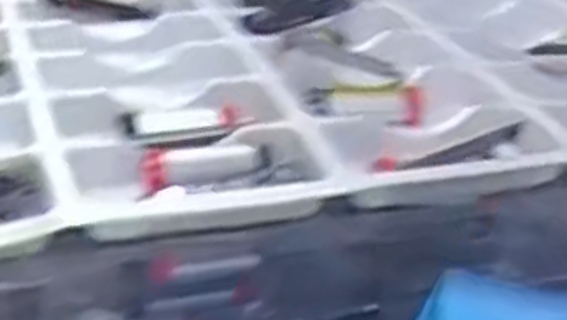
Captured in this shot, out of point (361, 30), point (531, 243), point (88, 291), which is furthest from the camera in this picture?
point (361, 30)

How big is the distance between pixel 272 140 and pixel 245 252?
56mm

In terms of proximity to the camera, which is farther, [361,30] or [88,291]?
[361,30]

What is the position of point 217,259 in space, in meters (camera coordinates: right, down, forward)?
(-0.026, 0.040, 0.421)

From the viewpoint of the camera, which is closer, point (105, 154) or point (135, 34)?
point (105, 154)

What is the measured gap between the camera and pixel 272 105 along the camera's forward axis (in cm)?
48.3

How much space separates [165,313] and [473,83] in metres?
0.204

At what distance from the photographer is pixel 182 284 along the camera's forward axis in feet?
1.382

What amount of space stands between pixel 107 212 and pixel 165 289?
0.044 m

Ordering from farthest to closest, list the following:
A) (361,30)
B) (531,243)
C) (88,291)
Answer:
(361,30)
(531,243)
(88,291)

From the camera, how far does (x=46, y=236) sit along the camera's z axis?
389mm

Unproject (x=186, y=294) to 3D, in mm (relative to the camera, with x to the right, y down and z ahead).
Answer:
(-39, 54, 424)

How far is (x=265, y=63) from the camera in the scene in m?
0.504

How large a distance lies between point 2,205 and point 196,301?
0.285ft

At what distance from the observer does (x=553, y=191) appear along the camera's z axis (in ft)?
1.543

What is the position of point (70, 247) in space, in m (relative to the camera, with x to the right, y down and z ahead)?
(-0.081, 0.033, 0.394)

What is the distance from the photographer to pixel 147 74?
1.750 ft

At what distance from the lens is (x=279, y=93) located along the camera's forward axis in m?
0.490

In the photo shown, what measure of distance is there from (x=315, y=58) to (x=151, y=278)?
0.501ft

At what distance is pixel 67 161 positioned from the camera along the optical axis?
417mm

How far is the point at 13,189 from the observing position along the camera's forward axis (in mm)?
407

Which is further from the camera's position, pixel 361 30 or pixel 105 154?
pixel 361 30

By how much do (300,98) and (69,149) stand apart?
5.00 inches
